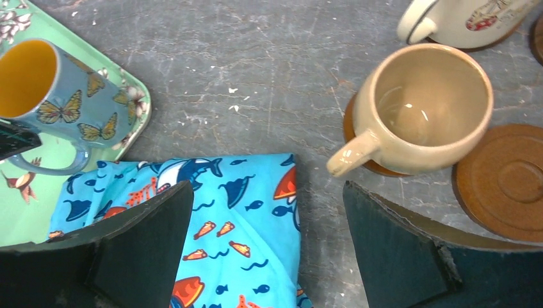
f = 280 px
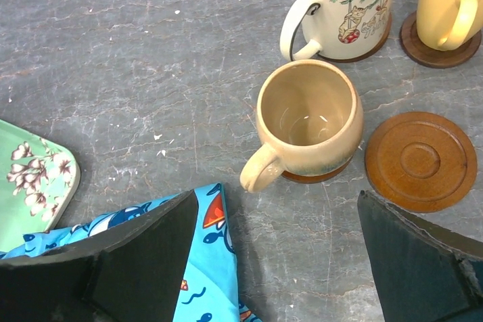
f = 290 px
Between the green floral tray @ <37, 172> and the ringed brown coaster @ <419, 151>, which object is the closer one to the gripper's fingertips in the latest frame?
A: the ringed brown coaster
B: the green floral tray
A
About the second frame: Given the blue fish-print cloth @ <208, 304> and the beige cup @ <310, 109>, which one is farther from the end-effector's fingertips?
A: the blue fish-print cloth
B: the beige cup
B
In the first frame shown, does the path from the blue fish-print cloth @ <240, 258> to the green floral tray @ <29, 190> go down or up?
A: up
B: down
A
